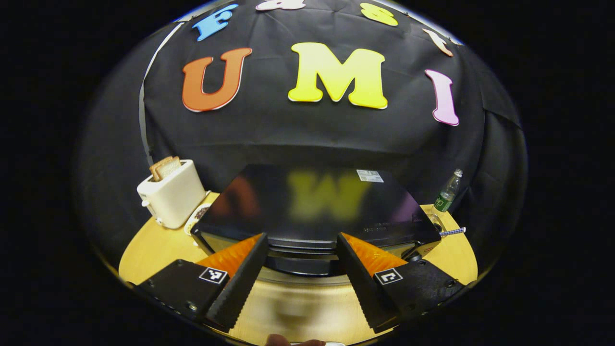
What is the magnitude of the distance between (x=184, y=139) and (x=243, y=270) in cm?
64.4

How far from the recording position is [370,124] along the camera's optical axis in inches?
19.34

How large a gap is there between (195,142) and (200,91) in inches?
9.35

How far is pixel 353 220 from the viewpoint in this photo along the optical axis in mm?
179

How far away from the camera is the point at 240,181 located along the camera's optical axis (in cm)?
25.5

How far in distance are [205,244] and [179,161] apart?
0.391 meters

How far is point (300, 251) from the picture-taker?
141 millimetres

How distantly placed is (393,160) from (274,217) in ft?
1.824

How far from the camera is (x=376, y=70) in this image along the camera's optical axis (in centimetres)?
39.4

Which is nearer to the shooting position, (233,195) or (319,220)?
(319,220)

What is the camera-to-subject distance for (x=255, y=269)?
0.099 meters

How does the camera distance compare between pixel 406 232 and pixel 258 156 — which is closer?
pixel 406 232

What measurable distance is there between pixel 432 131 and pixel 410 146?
15.6 centimetres

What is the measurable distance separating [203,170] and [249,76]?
17.97 inches

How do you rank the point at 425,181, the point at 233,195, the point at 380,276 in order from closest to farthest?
the point at 380,276 < the point at 233,195 < the point at 425,181

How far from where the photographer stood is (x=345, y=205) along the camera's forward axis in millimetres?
208

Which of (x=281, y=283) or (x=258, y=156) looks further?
(x=258, y=156)

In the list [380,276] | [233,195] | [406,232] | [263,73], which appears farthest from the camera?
[263,73]

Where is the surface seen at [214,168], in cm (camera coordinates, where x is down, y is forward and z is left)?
(-2.9, 54.3, 37.2)

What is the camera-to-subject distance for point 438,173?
0.553m

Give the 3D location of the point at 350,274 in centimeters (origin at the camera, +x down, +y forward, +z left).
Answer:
(9.0, 9.5, -3.5)

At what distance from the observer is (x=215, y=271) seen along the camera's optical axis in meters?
0.064

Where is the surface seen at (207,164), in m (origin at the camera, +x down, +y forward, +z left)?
(-0.051, 0.530, 0.402)
